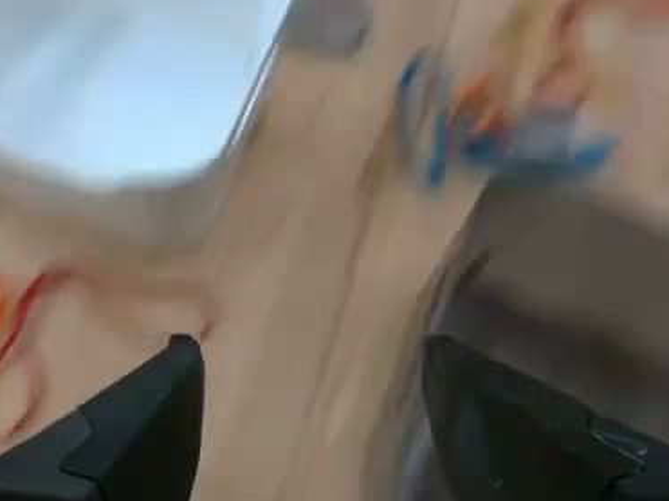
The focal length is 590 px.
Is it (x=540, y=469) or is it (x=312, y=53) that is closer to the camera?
(x=540, y=469)

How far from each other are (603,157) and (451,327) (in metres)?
0.139

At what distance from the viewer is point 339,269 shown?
11.10 inches

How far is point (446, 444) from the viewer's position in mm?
97

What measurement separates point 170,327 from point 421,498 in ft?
0.422

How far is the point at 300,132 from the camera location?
0.309 metres

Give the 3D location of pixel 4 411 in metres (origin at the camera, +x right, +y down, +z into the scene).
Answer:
(-0.136, 0.067, 0.225)

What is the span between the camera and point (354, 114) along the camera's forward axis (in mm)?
320

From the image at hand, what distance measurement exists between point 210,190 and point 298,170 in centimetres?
8.0

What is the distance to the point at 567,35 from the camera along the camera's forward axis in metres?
0.375

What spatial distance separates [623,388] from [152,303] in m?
0.220

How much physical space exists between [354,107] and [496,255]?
11.3 cm

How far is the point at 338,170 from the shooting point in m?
0.304

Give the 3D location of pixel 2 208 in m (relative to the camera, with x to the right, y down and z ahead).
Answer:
(-0.157, -0.020, 0.260)

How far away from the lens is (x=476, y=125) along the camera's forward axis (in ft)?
1.087

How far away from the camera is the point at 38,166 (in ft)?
0.692

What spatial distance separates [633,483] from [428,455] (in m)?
0.204

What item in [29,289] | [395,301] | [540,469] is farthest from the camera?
[395,301]

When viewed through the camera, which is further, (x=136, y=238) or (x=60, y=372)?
(x=136, y=238)

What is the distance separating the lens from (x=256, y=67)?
0.724ft

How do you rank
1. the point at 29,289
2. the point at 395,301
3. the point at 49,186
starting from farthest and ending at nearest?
the point at 395,301 > the point at 29,289 > the point at 49,186

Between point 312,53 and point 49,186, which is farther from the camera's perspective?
point 312,53

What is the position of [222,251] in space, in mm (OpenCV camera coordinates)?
(-53, 0, 274)
